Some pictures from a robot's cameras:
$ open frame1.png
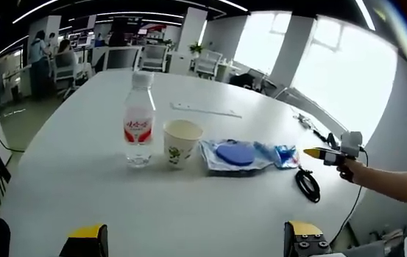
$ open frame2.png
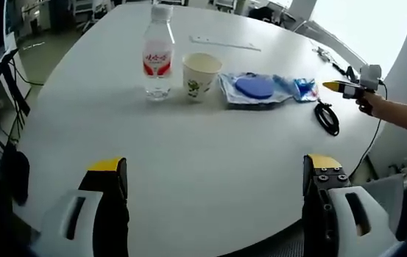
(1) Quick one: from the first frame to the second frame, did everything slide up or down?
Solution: up
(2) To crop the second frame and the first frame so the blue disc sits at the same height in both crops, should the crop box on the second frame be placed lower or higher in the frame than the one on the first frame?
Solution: higher
